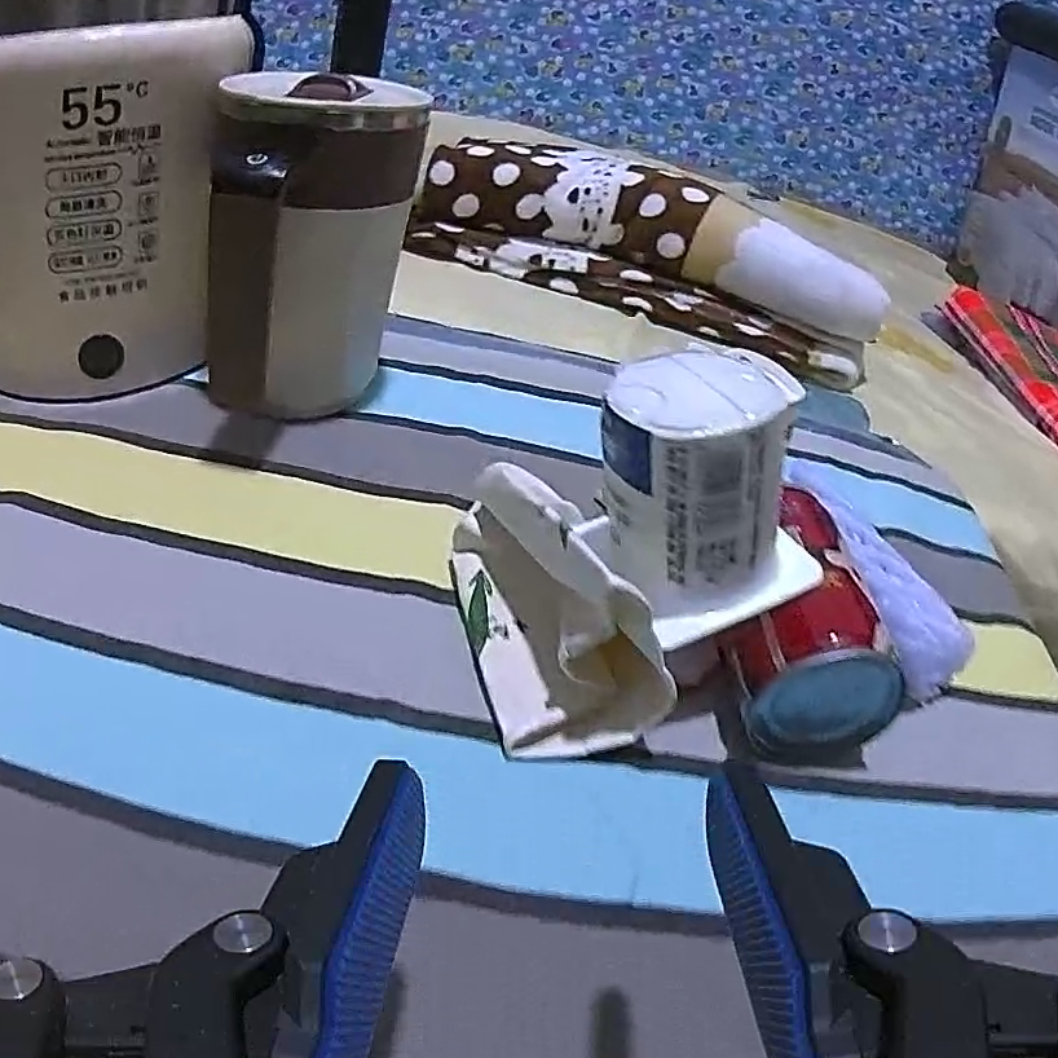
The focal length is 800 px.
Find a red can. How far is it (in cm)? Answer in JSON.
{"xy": [821, 679], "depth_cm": 21.4}
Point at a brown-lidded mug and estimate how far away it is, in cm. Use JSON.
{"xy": [318, 159], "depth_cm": 23.9}
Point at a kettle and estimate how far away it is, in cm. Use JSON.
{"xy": [110, 1], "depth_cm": 20.2}
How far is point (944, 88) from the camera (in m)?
1.142
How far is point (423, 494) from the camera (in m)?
0.295
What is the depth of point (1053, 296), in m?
1.054
